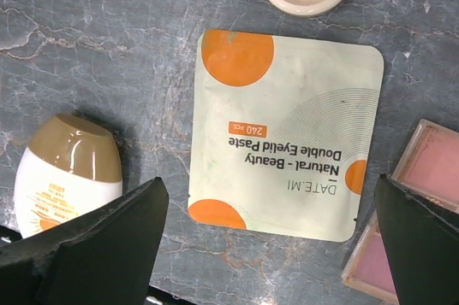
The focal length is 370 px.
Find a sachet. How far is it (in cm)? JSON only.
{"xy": [285, 135], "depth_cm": 20.4}
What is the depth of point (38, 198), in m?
0.207
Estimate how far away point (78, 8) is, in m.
0.202
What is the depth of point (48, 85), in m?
0.215
